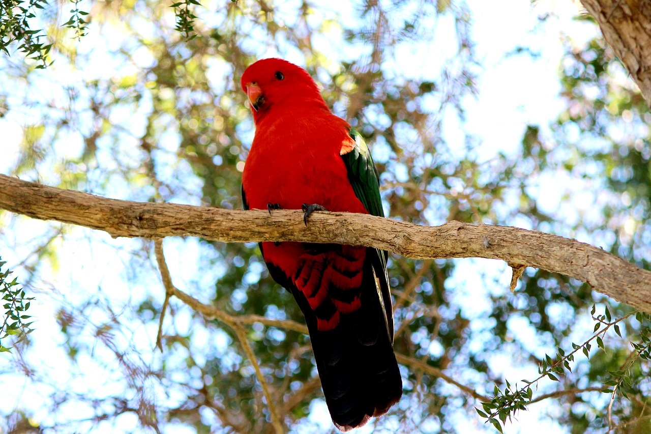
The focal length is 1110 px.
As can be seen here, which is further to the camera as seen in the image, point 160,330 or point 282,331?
point 282,331

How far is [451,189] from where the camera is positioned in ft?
32.6

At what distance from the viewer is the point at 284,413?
896 cm

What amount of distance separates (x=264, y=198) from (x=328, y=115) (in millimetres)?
911

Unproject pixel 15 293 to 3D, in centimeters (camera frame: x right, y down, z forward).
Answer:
(-143, 35, 516)

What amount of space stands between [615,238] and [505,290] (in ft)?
4.21

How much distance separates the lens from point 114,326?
24.2 feet

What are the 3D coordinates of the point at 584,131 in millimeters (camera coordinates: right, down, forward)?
(2464, -819, 10617)

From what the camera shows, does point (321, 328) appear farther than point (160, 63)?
No

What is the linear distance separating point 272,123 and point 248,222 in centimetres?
193

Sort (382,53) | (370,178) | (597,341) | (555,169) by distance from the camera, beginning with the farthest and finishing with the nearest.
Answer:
1. (555,169)
2. (382,53)
3. (370,178)
4. (597,341)

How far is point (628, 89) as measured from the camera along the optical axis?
34.5 feet

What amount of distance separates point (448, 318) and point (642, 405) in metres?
3.20

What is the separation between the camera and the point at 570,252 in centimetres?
429

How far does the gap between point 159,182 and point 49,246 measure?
160 cm

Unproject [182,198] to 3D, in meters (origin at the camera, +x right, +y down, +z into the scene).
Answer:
(-1.33, -0.18, 10.37)

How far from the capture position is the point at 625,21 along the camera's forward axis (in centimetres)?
542

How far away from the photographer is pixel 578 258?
4.21m

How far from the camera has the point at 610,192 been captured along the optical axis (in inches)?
422

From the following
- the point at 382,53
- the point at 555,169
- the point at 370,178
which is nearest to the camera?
the point at 370,178

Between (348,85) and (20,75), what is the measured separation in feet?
9.76

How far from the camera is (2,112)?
8125 millimetres

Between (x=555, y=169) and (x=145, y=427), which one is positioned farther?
(x=555, y=169)
